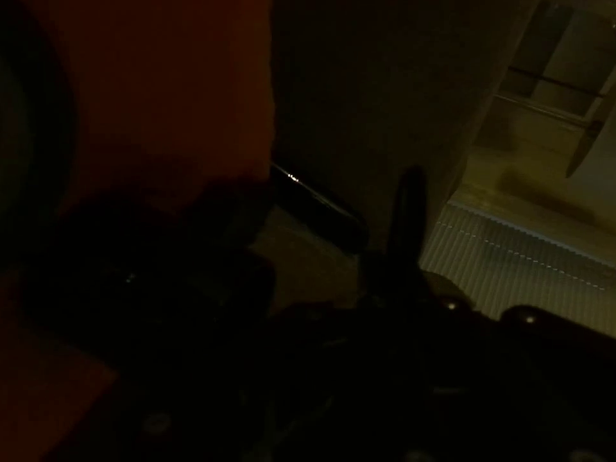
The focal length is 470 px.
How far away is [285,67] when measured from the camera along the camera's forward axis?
438 millimetres

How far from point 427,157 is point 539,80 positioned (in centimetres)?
145.6

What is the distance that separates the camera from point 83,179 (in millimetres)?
202

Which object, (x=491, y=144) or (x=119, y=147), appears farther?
(x=491, y=144)

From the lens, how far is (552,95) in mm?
1695

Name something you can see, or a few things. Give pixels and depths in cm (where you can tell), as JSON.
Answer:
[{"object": "large dark ring", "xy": [42, 129]}, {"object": "slim dark bar", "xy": [321, 215], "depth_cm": 50.2}]

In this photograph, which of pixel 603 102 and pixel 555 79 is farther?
pixel 555 79

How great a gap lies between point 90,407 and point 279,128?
30.1cm

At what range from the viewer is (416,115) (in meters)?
0.465

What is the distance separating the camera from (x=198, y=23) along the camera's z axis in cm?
22.3

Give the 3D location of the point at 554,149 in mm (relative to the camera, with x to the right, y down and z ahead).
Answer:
(853, -282, 1650)

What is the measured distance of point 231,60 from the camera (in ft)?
0.862

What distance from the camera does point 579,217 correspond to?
1.431 m

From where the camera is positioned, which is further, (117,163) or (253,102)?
(253,102)

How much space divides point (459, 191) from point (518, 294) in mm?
391

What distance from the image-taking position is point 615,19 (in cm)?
108.0

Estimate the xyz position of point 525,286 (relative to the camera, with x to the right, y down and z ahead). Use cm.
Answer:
(56.9, 14.6, 124.7)

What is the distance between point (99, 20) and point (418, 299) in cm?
15.0
